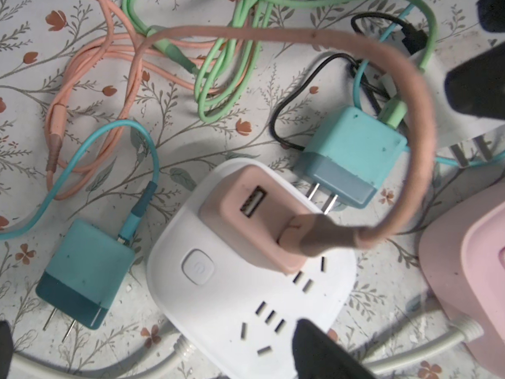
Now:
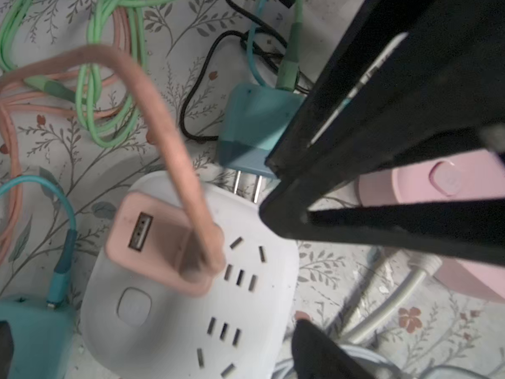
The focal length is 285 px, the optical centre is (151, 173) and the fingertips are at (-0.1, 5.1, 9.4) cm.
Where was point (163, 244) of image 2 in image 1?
[269, 219]
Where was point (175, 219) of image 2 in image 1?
[286, 202]
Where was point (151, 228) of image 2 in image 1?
[262, 202]
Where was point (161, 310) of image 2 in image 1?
[221, 279]
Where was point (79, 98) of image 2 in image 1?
[204, 69]
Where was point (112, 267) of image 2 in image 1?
[194, 225]
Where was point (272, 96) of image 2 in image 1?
[375, 128]
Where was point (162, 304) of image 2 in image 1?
[224, 274]
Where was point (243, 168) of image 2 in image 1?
[325, 183]
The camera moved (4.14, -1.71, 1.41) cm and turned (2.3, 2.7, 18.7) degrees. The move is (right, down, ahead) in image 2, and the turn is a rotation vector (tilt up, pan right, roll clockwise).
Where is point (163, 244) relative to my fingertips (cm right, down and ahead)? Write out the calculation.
Same point in image 1: (269, 219)
Lens distortion: small
Corrected for the turn = (269, 219) rotated by (-2.3, -2.7, -18.7) degrees = (264, 192)
Shift in x = 264 - 163 = 101 px
Pixels from centre = 264 - 151 = 113 px
Depth = (focal length * move right - pixels from centre * move ahead) / shift = (285 * 4.14 - 113 * 1.41) / 101 = (1179.9 - 159.33) / 101 = 1020.57 / 101 = 10.1 cm
Right of the camera ≈ 0.4 cm
Down from the camera ≈ 2.3 cm
From the fingertips = (right, down, depth) - fingertips = (0.4, 2.3, 10.1) - (-0.1, 5.1, 9.4) = (0.5, -2.8, 0.7) cm
Between the fingers? no
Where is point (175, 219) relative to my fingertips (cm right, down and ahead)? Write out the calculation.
Same point in image 1: (286, 202)
Lens distortion: small
Corrected for the turn = (286, 202) rotated by (-2.3, -2.7, -18.7) degrees = (274, 171)
Shift in x = 274 - 175 = 99 px
Pixels from centre = 274 - 151 = 123 px
Depth = (focal length * move right - pixels from centre * move ahead) / shift = (285 * 4.14 - 123 * 1.41) / 99 = (1179.9 - 173.43) / 99 = 1006.47 / 99 = 10.2 cm
Right of the camera ≈ 0.9 cm
Down from the camera ≈ 1.5 cm
From the fingertips = (right, down, depth) - fingertips = (0.9, 1.5, 10.2) - (-0.1, 5.1, 9.4) = (1.0, -3.6, 0.8) cm
Between the fingers? no
